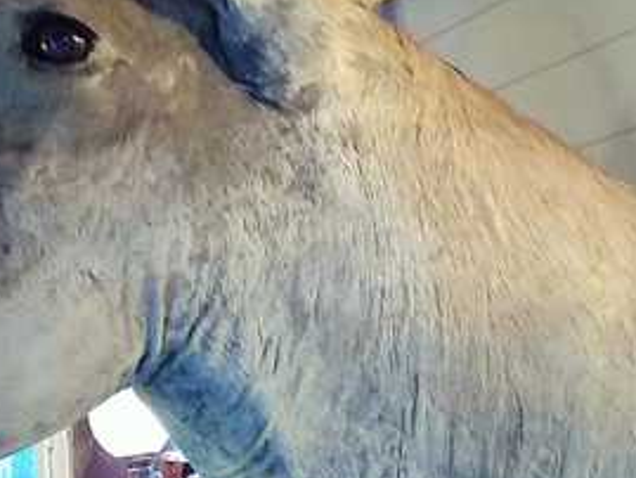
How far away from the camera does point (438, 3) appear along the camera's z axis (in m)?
1.30

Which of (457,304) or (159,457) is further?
(159,457)

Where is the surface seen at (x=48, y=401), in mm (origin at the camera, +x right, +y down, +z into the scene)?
(-136, 82, 583)

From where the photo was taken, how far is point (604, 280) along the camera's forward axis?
68 cm

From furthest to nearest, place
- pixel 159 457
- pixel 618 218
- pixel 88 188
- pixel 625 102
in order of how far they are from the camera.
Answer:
pixel 159 457 > pixel 625 102 > pixel 618 218 > pixel 88 188

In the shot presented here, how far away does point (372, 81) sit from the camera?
69 cm

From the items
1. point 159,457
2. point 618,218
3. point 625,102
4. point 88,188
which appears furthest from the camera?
point 159,457

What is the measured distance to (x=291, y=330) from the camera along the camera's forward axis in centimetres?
62

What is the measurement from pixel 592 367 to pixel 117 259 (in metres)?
0.26

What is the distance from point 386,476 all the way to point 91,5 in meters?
0.30

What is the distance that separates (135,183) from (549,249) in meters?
0.24

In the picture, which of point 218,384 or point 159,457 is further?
point 159,457

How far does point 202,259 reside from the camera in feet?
2.02

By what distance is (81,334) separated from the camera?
0.59 metres

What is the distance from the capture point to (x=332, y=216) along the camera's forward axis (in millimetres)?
638

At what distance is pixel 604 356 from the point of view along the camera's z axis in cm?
66

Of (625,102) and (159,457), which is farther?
(159,457)

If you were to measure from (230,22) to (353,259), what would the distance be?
144 millimetres

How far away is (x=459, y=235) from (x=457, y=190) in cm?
3

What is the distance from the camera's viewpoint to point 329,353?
2.04ft

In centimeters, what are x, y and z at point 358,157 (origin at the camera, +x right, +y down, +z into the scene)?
(2, -5, 66)

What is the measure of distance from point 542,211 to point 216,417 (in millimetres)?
225

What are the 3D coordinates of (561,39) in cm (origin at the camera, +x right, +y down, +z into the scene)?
(23, -19, 115)
